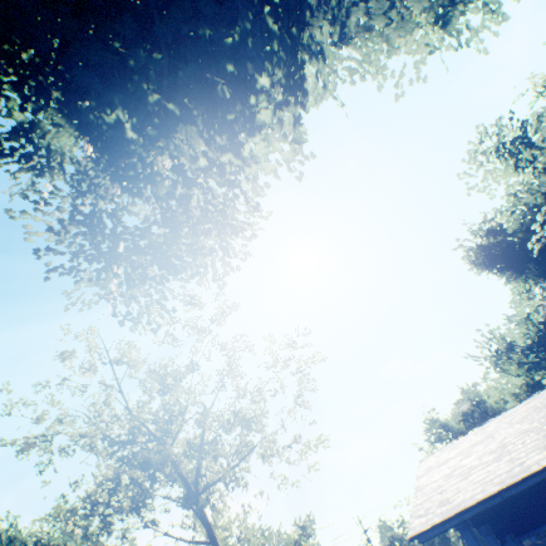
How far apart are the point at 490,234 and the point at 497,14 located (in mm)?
13974

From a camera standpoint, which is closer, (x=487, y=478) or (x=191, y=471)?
(x=487, y=478)

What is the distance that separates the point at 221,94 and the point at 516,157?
17.3 metres

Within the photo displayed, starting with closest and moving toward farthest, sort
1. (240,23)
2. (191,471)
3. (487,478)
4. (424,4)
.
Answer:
(487,478), (240,23), (424,4), (191,471)

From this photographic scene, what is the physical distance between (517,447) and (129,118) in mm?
16303

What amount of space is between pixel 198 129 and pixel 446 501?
16171 millimetres

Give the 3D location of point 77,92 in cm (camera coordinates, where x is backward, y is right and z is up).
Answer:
(-1597, -758, 677)

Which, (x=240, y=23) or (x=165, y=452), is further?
(x=165, y=452)

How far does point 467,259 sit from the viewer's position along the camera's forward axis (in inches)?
1114

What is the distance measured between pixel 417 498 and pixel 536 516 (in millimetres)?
5367

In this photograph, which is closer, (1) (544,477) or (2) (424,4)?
(1) (544,477)

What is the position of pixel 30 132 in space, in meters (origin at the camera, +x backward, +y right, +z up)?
(-18.47, -11.02, 6.19)

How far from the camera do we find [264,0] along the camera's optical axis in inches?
562

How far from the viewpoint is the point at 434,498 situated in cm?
675

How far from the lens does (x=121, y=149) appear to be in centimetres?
1426

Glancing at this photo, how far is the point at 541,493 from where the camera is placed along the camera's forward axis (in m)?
7.42

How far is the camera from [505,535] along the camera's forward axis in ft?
36.1

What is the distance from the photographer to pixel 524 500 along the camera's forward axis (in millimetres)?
7201

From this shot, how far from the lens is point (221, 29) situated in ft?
39.5

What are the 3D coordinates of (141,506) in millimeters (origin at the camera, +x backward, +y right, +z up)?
(-19013, -6863, -12121)

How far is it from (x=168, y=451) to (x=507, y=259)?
72.4ft

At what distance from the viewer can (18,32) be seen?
9939mm

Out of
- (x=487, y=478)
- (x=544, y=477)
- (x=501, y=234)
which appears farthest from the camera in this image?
(x=501, y=234)
